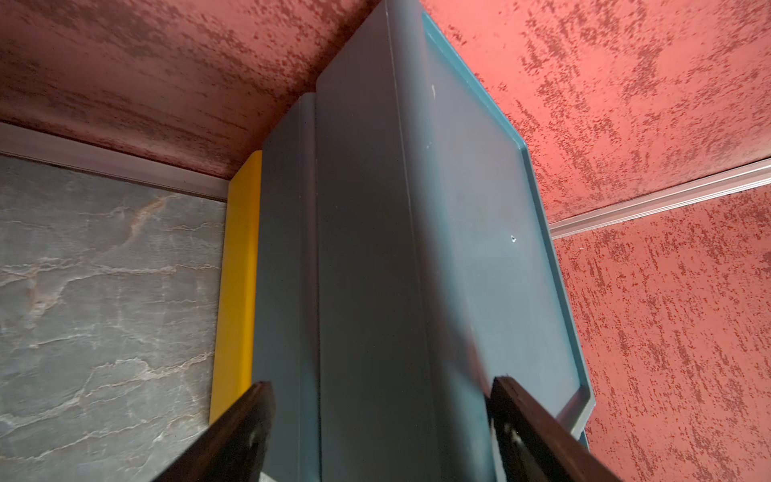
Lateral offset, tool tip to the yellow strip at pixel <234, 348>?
104 millimetres left.
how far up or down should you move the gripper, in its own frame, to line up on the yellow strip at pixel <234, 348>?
62 millimetres down.
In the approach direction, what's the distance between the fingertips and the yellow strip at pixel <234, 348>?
75 millimetres.
